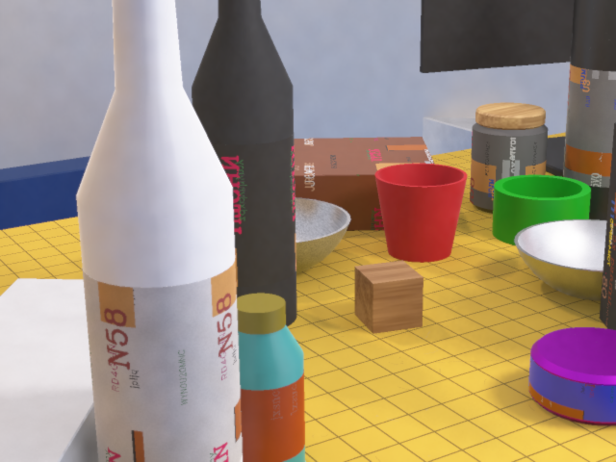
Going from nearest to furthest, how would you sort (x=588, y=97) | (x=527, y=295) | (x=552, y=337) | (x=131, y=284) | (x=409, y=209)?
(x=131, y=284) < (x=552, y=337) < (x=527, y=295) < (x=409, y=209) < (x=588, y=97)

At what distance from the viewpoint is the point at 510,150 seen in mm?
1073

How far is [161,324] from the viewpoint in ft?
1.646

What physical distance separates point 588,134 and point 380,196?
0.233 metres

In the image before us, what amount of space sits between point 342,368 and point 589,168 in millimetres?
422

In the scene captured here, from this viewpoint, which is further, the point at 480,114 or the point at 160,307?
the point at 480,114

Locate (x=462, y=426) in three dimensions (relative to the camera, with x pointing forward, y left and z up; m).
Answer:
(0.672, -0.098, -0.124)

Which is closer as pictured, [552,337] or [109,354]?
[109,354]

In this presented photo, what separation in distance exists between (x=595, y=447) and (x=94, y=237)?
0.338 metres

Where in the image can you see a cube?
(388, 296)

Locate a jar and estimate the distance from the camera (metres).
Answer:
(505, 147), 1.074 metres

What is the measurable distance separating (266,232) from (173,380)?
0.957 feet

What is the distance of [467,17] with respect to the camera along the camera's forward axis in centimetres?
120.3

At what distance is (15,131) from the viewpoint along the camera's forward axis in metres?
3.431

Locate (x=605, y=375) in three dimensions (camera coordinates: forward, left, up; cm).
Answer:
(66.0, -18.6, -9.0)

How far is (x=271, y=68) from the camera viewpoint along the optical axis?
768mm

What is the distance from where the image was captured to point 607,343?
707 mm

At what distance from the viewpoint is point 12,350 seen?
2.108 ft

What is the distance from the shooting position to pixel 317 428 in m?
0.672
